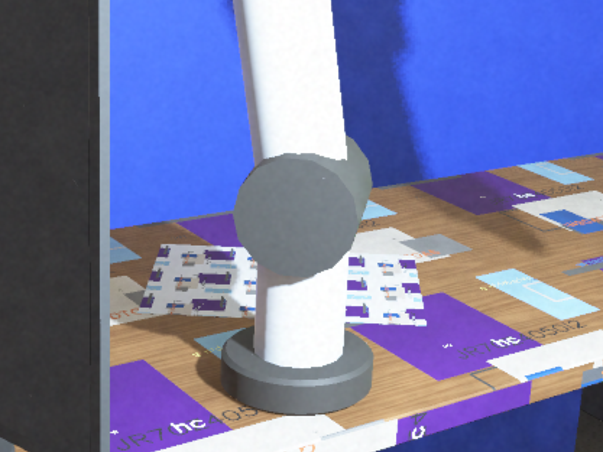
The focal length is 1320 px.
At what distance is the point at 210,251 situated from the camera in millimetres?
1541

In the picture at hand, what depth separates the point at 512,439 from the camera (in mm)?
2471

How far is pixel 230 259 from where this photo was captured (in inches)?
59.91

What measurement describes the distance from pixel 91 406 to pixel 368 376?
1.275 feet

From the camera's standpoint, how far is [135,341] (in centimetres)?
129.5

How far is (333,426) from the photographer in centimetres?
114.2

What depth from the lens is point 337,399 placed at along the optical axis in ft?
3.81

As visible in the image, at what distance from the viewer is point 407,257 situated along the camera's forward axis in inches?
61.14

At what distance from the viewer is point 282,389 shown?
1147 millimetres

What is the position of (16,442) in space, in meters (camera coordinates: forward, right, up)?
(0.915, -0.193, -0.148)

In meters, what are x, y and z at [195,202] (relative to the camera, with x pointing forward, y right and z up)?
(1.913, -0.151, 0.033)

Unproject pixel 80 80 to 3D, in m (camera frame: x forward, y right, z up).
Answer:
(0.787, -0.129, 0.086)

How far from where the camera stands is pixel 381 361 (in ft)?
4.18
